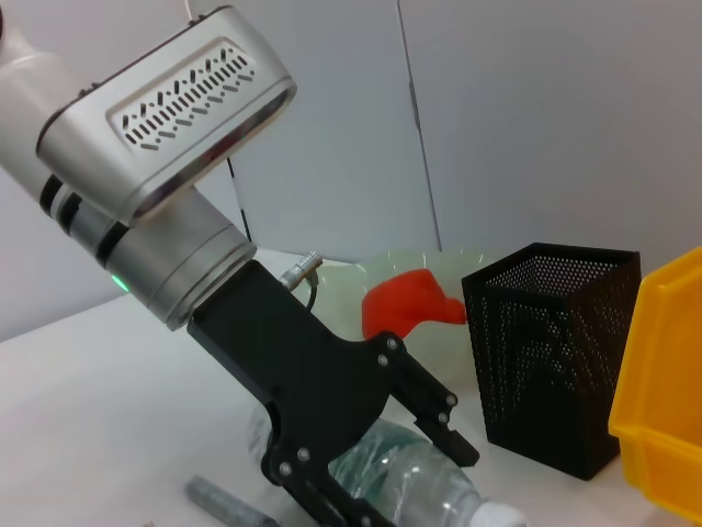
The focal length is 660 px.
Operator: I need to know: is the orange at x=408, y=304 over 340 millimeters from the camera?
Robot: Yes.
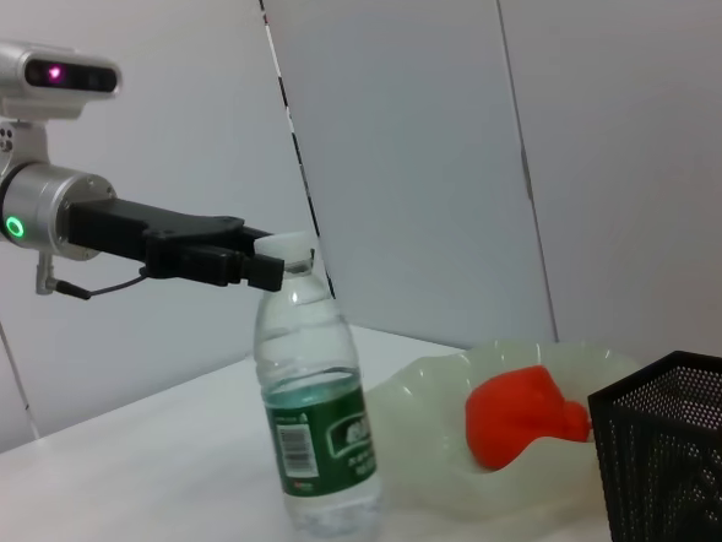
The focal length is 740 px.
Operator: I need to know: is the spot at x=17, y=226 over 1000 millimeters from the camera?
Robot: No.
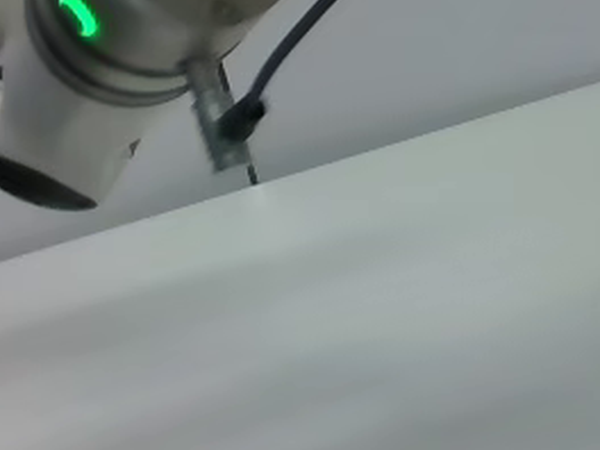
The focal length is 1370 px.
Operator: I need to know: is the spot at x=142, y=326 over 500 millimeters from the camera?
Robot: Yes.
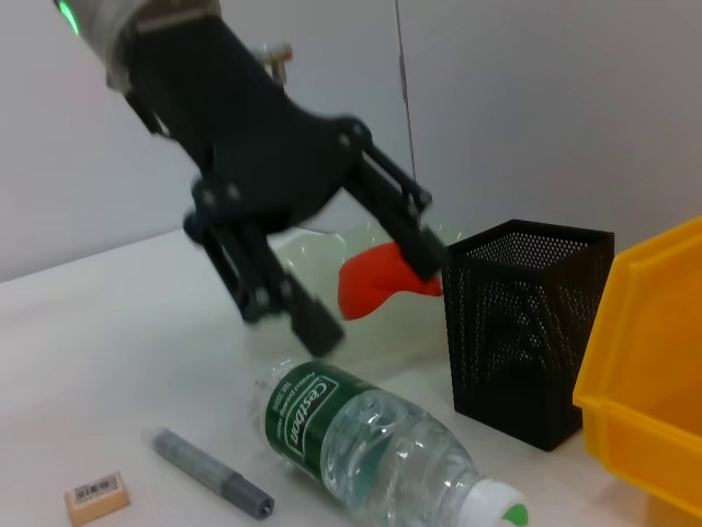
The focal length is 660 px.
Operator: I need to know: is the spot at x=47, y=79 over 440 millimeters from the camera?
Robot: Yes.
